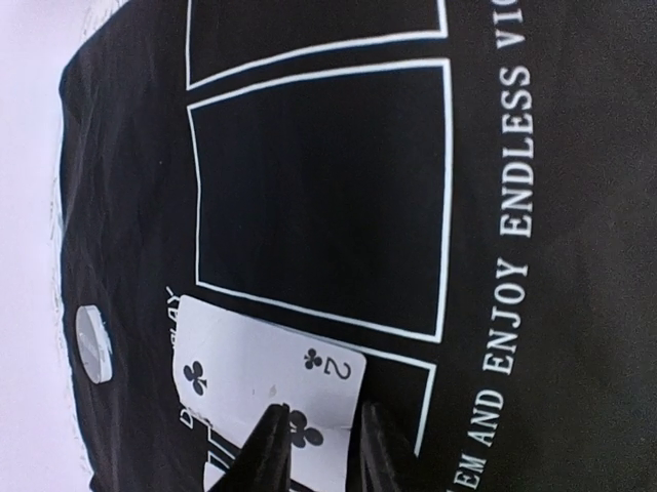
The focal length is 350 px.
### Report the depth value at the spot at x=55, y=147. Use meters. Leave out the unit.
0.312

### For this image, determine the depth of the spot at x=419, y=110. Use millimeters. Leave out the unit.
81

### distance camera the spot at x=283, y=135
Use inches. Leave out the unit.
4.1

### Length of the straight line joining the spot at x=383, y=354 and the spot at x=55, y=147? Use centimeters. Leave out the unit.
42.0

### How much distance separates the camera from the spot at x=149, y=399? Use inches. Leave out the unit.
6.7

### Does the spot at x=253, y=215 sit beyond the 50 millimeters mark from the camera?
yes

